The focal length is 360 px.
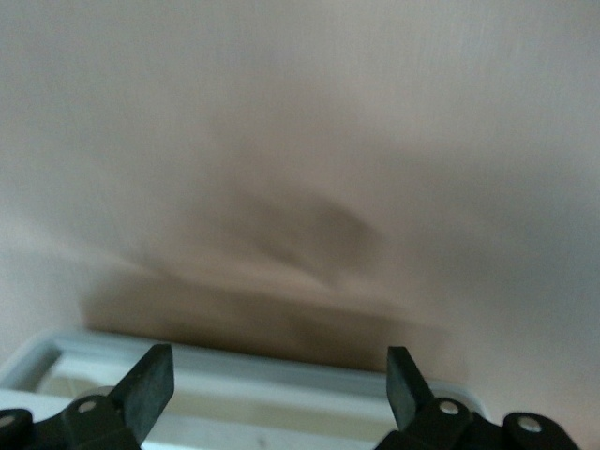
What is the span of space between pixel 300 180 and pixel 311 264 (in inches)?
1.95

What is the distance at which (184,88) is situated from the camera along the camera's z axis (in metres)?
0.16

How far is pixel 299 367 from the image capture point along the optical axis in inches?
9.26

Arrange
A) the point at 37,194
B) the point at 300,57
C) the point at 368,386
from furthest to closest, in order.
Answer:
the point at 368,386 > the point at 37,194 > the point at 300,57

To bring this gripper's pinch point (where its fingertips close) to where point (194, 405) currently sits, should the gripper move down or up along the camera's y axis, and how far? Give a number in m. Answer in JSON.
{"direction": "down", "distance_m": 0.051}

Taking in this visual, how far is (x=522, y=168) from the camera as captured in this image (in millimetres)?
165

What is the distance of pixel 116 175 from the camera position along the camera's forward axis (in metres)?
0.18

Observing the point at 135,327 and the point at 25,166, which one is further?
the point at 135,327

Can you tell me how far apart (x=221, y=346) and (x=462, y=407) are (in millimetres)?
169

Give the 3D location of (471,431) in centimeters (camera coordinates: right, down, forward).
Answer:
(4.6, 5.5, 9.8)

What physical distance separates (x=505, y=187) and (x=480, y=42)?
0.07 m

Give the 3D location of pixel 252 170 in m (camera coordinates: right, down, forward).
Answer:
(-0.024, -0.029, 0.177)

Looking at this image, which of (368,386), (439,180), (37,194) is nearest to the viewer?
(439,180)

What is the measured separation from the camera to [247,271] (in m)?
0.21

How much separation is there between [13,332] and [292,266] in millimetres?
205

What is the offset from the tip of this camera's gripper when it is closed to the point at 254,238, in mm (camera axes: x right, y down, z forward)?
(-16, -57, 32)

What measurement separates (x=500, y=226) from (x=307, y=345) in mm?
131

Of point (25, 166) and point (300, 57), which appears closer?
point (300, 57)

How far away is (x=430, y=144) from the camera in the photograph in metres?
0.16

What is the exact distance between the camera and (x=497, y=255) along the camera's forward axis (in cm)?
18.8

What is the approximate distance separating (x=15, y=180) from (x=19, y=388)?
11.4 centimetres

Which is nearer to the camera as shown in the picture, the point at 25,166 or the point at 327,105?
the point at 327,105

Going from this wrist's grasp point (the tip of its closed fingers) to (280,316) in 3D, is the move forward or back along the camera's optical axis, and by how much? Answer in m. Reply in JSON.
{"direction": "forward", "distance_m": 0.057}

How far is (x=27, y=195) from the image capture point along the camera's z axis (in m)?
0.19

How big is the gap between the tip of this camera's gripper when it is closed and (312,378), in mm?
76

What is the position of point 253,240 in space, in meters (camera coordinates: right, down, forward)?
(-0.027, 0.006, 0.197)

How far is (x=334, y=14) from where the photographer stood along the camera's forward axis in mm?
142
